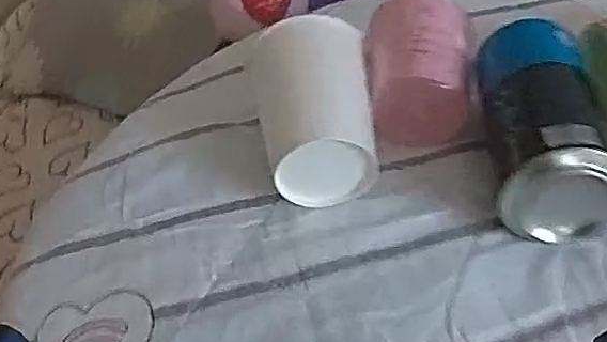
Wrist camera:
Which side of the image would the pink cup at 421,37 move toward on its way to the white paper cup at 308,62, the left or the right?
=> left
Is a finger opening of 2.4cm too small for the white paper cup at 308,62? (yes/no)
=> Yes.
